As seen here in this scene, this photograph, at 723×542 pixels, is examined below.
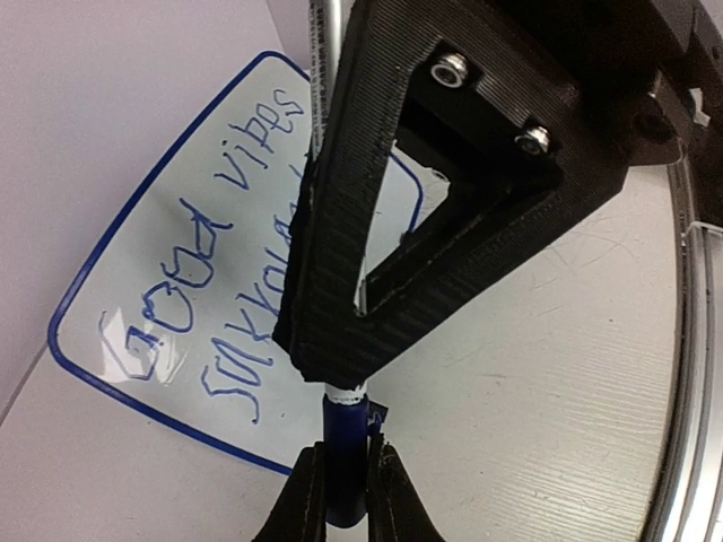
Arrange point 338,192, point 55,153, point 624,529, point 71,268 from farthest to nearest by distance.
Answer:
point 71,268 → point 55,153 → point 624,529 → point 338,192

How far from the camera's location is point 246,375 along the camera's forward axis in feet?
0.755

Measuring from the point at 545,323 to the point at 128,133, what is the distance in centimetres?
62.5

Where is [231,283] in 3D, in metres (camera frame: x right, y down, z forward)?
(-0.076, 0.013, 0.236)

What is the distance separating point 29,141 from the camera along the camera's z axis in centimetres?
38.4

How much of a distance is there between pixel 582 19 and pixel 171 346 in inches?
9.10

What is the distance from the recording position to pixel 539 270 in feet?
1.094

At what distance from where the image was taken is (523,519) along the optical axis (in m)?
0.214

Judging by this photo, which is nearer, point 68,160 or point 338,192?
point 338,192

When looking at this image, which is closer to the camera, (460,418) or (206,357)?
(206,357)

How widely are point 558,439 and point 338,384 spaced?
0.835ft

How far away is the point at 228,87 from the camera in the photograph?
0.257 m

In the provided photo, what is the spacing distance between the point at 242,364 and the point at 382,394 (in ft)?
0.413

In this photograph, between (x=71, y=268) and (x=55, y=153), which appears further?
(x=71, y=268)

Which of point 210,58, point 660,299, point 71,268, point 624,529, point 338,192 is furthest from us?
point 210,58

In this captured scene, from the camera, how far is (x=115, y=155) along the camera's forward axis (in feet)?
1.687

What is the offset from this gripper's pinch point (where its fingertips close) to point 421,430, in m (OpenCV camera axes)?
(0.054, 0.077, 0.182)

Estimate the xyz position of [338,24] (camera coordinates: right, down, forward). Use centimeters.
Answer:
(-0.3, -4.5, 6.3)

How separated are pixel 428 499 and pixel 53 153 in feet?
2.014

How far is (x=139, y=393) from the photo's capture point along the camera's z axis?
0.610ft

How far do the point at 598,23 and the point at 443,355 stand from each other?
0.289 m

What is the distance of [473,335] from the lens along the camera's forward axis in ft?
1.028

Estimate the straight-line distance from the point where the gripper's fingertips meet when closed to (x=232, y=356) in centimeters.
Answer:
15.3

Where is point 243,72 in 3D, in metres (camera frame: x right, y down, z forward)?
(-0.084, -0.149, 0.267)

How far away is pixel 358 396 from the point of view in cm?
8.3

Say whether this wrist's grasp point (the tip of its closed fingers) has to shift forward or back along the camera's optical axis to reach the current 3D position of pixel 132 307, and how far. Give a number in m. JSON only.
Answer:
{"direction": "forward", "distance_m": 0.101}

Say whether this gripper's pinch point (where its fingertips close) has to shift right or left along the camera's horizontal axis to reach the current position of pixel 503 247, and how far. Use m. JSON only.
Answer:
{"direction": "right", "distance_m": 0.029}
